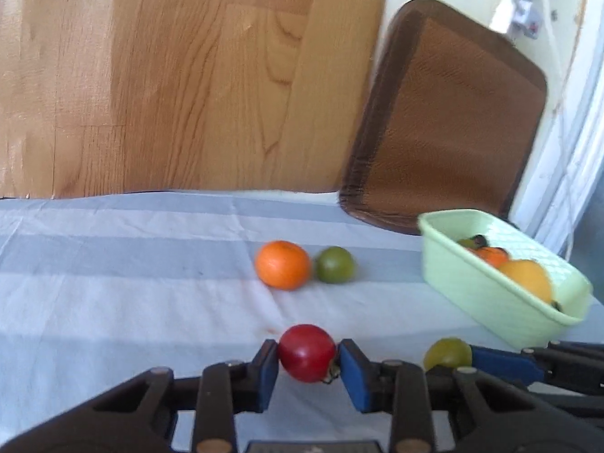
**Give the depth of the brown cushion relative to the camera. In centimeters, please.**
Approx. 41.1 centimetres

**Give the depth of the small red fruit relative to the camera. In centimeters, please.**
Approx. 14.0 centimetres

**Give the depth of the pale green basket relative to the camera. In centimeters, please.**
Approx. 24.1 centimetres

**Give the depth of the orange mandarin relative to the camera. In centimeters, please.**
Approx. 22.8 centimetres

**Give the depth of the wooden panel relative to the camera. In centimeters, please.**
Approx. 27.5 centimetres

